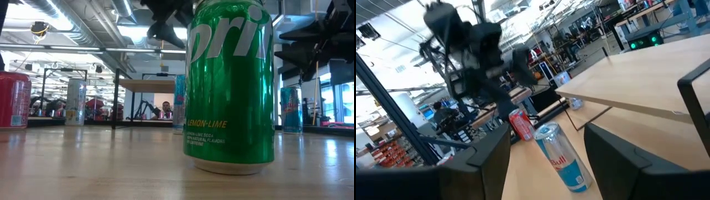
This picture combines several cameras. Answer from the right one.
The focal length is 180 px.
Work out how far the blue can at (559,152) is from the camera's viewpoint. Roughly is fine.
318 mm
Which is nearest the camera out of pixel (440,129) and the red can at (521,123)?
The red can at (521,123)
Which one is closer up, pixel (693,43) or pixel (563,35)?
Pixel (693,43)
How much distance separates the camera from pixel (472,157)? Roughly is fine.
65 mm
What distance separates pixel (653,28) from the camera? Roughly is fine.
3208 mm
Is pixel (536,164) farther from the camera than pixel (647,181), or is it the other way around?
Pixel (536,164)
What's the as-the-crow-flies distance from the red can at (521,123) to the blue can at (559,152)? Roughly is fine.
393 mm
